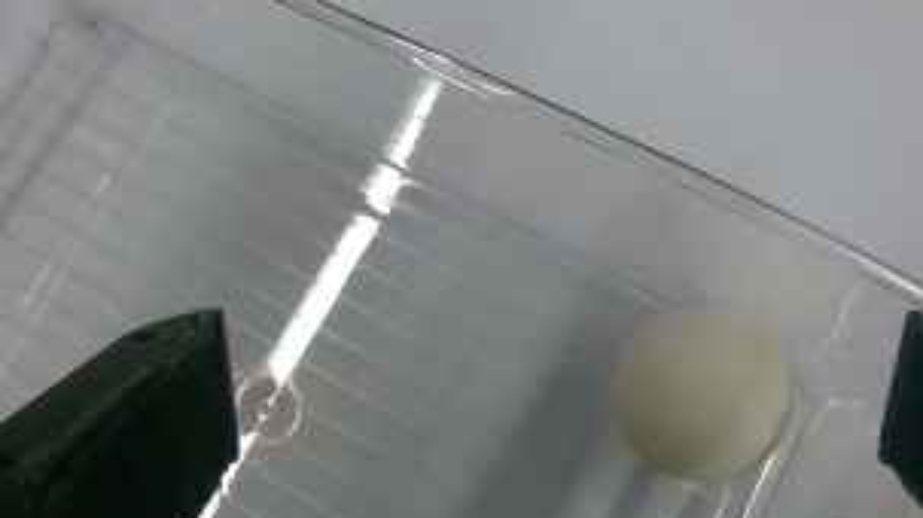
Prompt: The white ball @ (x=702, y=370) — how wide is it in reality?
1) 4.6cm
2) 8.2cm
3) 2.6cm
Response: 1)

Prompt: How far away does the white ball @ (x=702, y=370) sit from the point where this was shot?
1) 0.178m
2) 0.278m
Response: 1)

